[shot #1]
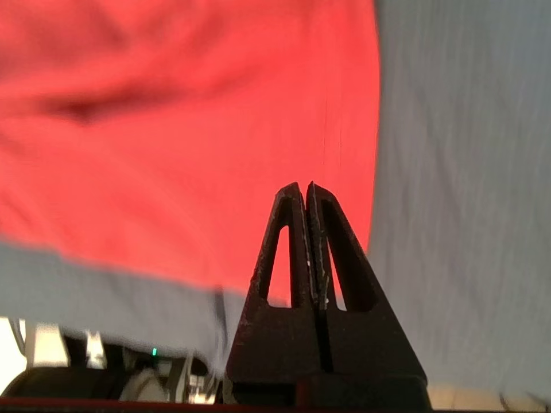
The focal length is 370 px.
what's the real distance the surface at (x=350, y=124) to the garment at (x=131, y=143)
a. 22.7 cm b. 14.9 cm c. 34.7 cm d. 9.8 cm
d.
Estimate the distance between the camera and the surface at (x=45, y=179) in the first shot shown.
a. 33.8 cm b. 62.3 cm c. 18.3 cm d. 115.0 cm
c.
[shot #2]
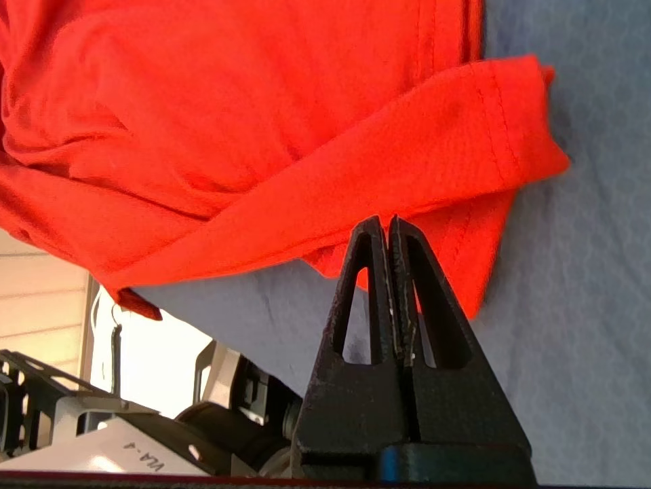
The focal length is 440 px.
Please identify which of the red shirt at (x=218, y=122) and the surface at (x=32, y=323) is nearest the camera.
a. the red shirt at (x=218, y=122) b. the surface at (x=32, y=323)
a.
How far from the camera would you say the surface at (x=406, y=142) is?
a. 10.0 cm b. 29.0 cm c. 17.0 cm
c.
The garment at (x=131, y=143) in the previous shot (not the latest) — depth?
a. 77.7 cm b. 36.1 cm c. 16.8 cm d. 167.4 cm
c.
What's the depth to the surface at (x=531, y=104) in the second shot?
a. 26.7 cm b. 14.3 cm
b.
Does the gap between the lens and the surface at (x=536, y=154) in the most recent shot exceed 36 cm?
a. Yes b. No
b.
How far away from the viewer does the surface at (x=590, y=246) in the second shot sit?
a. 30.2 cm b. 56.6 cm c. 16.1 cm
c.
